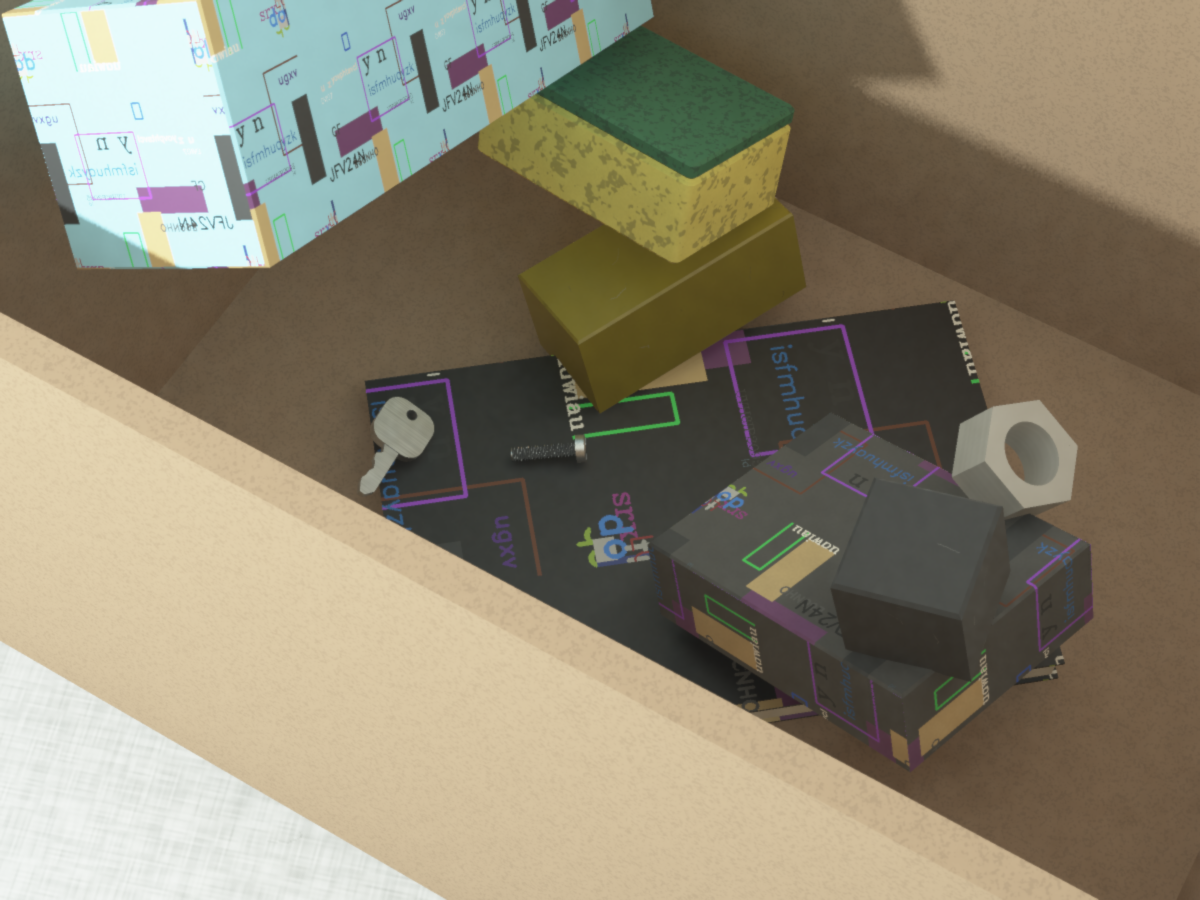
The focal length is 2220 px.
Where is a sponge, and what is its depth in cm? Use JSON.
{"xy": [650, 144], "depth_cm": 69.9}
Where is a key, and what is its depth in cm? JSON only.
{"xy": [395, 439], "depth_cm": 74.5}
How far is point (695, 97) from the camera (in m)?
0.723
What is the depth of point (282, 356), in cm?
78.5
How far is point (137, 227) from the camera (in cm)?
56.7
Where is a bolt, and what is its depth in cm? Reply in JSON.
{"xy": [553, 451], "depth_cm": 74.7}
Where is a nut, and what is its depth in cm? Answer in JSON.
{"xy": [1035, 452], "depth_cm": 68.1}
